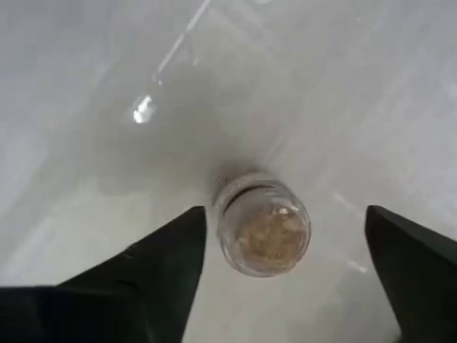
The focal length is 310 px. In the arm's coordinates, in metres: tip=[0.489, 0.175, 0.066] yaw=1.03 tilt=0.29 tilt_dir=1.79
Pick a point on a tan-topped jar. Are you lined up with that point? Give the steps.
Tan-topped jar: pixel (263, 224)
Spot straight below the gripper: (276, 205)
Gap right in the picture ~ -0.006 m
Gap up in the picture ~ -0.007 m
Picture right, in the arm's axes = (cos(yaw), sin(yaw)) = (cos(1.03), sin(1.03)) = (0.515, 0.857)
Picture up, in the arm's axes = (-sin(yaw), cos(yaw)) = (-0.857, 0.515)
Move = gap right * picture right + gap up * picture up = -0.006 * (0.515, 0.857) + (-0.007) * (-0.857, 0.515) = (0.003, -0.009) m
New position = tip + move = (0.489, 0.175) + (0.003, -0.009) = (0.492, 0.166) m
Length of the move = sqrt(0.003**2 + (-0.009)**2) = 0.009 m
Lined up (within 0.02 m)? 0.009 < 0.02, so yes
